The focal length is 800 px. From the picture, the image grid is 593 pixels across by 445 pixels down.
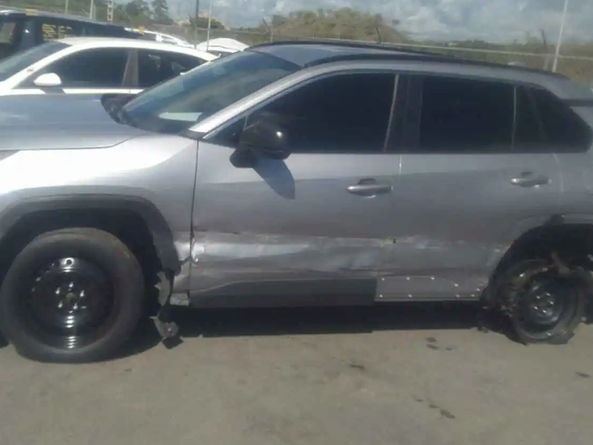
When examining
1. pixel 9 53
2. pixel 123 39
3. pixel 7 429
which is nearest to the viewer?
pixel 7 429

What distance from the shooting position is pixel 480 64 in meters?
5.35

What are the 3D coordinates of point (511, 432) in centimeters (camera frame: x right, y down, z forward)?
(114, 111, 432)

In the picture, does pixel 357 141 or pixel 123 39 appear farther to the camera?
pixel 123 39

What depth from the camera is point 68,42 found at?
8.32m

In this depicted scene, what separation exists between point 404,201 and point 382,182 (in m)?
0.19

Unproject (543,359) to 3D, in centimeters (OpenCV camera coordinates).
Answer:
(164, 91, 537)

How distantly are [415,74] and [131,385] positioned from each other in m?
2.52

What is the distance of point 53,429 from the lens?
12.5 feet

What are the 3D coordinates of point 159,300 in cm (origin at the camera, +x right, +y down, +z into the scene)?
(-76, 43, 449)

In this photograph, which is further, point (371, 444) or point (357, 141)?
point (357, 141)

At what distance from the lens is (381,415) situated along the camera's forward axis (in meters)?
4.32

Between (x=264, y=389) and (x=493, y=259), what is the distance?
1.77m

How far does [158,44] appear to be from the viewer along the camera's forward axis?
843 cm

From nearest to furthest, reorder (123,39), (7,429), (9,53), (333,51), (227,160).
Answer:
(7,429) < (227,160) < (333,51) < (123,39) < (9,53)

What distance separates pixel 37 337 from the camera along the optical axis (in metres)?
4.40

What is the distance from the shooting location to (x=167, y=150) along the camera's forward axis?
442 cm

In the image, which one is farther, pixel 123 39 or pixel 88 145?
pixel 123 39

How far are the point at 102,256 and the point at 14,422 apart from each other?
952 mm

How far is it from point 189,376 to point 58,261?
3.11 feet

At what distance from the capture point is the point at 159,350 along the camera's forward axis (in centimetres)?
475

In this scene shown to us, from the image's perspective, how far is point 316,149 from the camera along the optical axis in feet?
15.4

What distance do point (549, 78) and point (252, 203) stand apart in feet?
7.82
